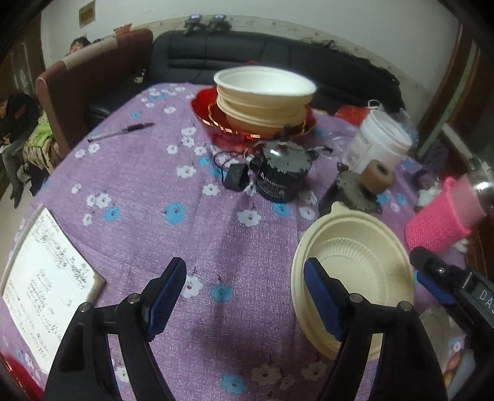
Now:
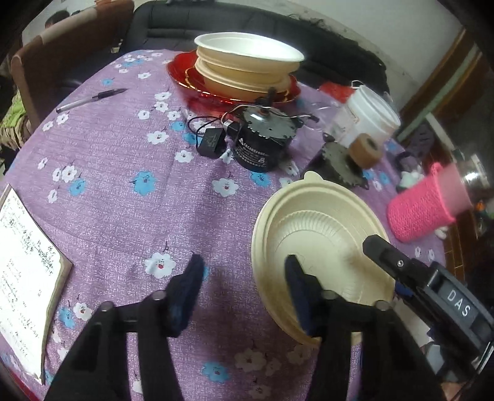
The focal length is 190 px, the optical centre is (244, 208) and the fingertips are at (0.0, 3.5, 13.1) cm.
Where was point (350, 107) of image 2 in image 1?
[363, 134]
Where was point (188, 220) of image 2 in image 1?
[215, 247]
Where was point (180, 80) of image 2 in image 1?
[204, 117]
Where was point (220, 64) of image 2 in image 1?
[240, 102]
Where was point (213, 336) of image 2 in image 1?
[233, 351]
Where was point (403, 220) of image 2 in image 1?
[419, 239]
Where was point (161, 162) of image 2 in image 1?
[189, 195]
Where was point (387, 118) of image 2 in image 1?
[398, 140]
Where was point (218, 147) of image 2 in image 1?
[242, 181]
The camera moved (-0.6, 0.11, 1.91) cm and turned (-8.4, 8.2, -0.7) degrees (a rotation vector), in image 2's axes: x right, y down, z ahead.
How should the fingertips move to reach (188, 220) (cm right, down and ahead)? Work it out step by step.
Same point in image 1: (215, 247)
Lens distortion: small
Without the rotation = (215, 247) rotated by (8.4, -8.2, 0.7) degrees = (187, 219)
Disparity in x = 187 - 188 = -1 px, too small to triangulate
Estimated depth ≈ 16.4 cm
Right of the camera ≈ -5.0 cm
Down from the camera ≈ 1.0 cm
Offset = (right, down, depth) - fingertips = (-5.0, 1.0, 16.4) - (0.0, 3.5, 13.1) = (-5.0, -2.5, 3.3) cm
Would the fingertips close on that exact spot? no
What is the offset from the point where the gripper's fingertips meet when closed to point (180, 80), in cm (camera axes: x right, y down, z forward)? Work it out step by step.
Same point in image 1: (204, 117)
Lens distortion: too large to triangulate
Estimated depth ≈ 19.2 cm
Right of the camera ≈ -8.2 cm
Down from the camera ≈ -16.4 cm
Offset = (right, down, depth) - fingertips = (-8.2, -16.4, 19.2) - (0.0, 3.5, 13.1) = (-8.2, -19.9, 6.1) cm
Would the fingertips close on that exact spot? no
